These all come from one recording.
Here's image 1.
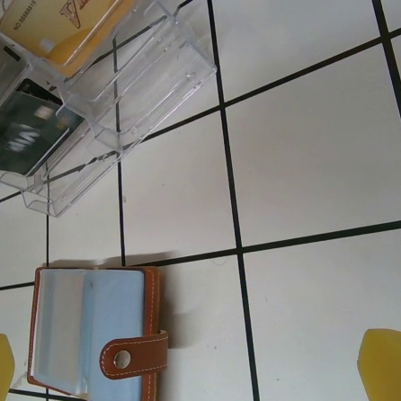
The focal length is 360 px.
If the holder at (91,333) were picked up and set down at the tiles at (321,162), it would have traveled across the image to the right.
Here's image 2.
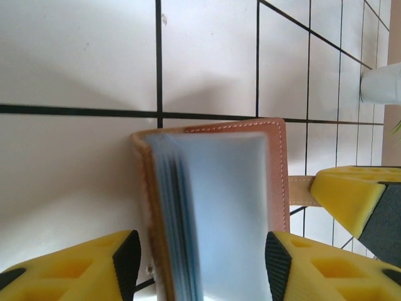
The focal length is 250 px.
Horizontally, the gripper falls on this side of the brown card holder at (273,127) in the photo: left
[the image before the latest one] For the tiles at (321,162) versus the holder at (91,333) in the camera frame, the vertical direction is up.
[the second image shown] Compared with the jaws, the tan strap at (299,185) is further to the right in the image.
